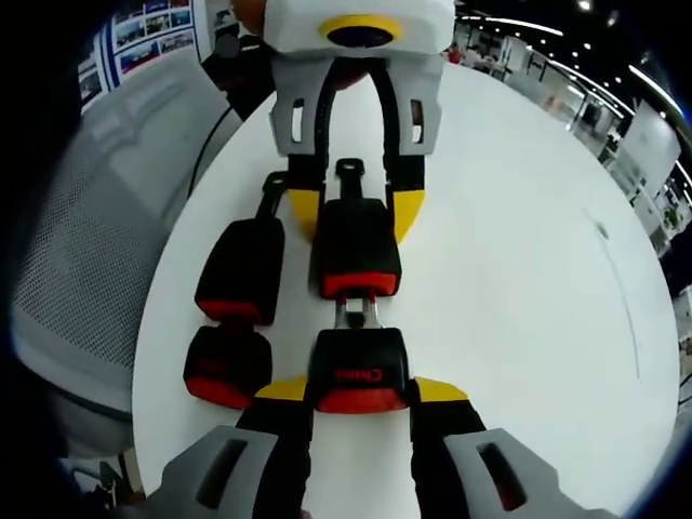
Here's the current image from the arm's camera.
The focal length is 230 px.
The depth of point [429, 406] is 3.0in.
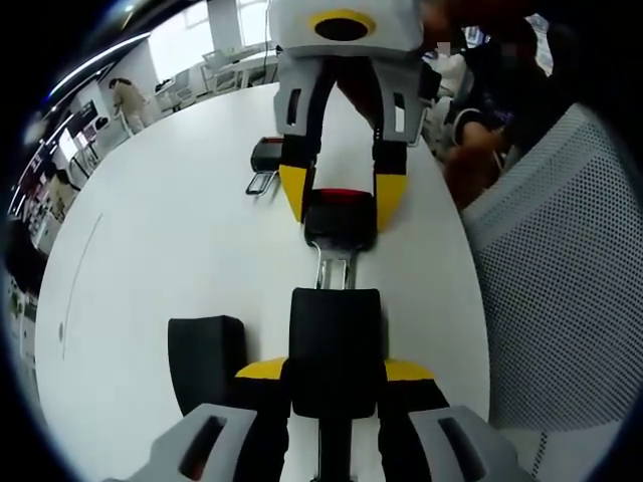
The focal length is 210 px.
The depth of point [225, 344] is 4.2in.
